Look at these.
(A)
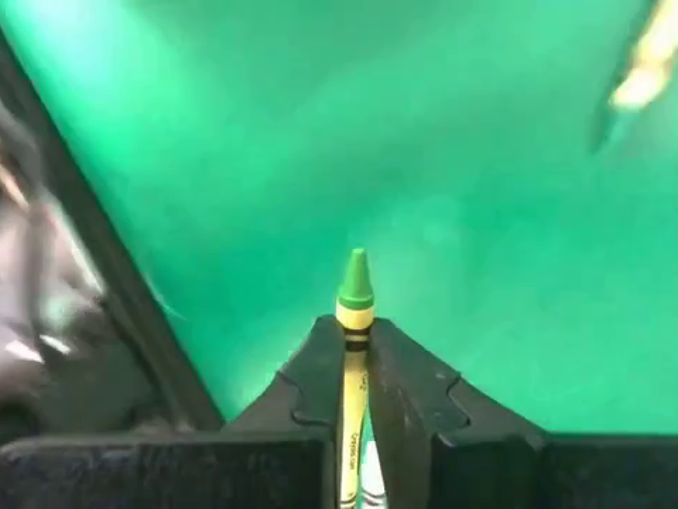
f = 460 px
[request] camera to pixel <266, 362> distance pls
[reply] 194 millimeters
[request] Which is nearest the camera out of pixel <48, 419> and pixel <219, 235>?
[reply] pixel <48, 419>
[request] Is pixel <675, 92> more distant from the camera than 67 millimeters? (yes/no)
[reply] yes
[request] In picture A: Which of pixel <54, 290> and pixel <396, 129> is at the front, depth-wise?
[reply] pixel <396, 129>
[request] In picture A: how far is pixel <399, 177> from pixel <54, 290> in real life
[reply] 156 millimeters
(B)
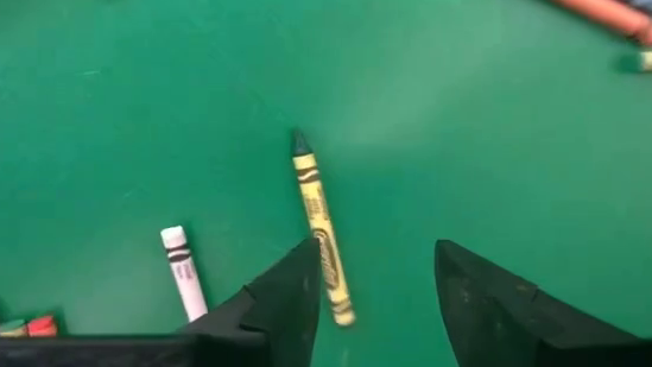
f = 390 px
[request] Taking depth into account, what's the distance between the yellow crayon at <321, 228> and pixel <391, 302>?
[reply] 51 millimeters
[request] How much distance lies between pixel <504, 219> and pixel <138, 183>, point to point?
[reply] 160 millimeters
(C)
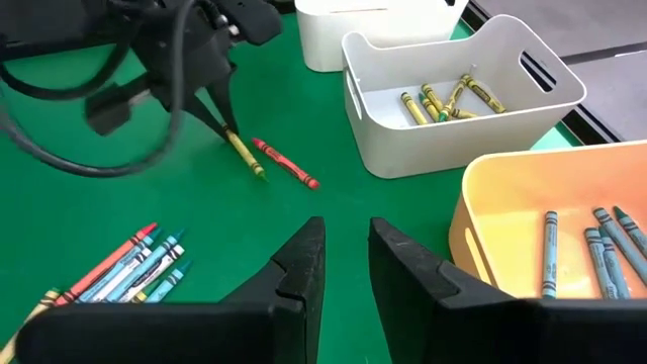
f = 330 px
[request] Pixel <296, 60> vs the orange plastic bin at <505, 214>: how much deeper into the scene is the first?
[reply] 140 millimeters
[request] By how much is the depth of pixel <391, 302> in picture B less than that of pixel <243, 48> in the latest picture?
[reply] 274 millimeters
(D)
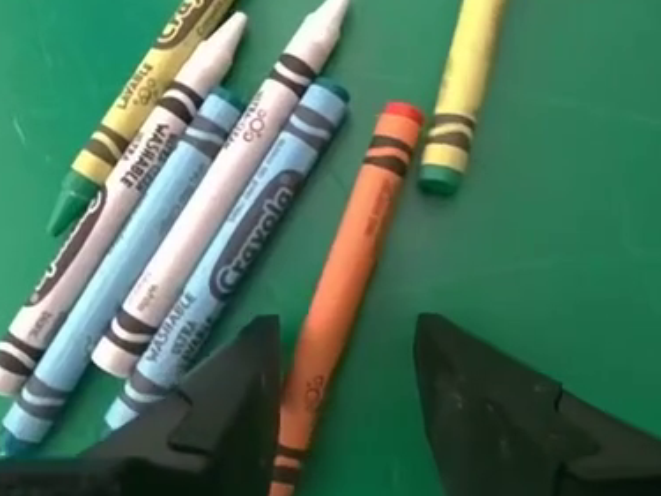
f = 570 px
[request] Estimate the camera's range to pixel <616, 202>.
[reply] 113 millimeters
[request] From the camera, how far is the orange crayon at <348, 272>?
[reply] 109 millimeters
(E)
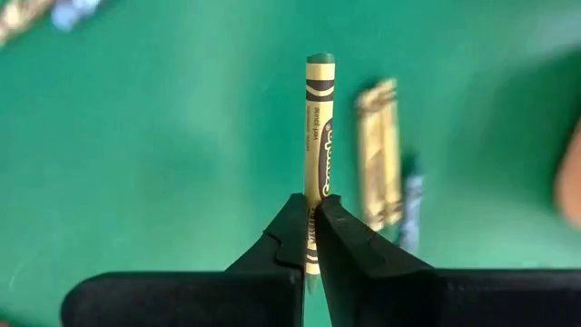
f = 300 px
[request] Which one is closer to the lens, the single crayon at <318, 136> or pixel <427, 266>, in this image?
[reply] pixel <427, 266>
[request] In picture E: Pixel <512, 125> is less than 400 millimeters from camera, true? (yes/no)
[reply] yes
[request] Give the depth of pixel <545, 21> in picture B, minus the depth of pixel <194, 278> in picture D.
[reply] 51 millimeters
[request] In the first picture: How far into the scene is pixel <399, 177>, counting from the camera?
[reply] 154 millimeters
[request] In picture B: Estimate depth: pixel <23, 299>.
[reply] 162 millimeters
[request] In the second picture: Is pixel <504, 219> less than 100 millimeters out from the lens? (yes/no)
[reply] no
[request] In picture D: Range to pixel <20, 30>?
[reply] 127 millimeters
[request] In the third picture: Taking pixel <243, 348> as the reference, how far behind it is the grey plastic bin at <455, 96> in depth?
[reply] 336 millimeters
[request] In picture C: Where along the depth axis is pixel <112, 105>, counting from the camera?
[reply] 255 millimeters
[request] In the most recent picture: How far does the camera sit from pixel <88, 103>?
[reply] 146 millimeters
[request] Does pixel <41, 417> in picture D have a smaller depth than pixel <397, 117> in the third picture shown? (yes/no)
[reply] yes
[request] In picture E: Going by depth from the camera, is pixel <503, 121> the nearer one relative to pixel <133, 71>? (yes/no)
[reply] no
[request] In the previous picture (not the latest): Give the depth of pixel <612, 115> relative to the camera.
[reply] 116 millimeters
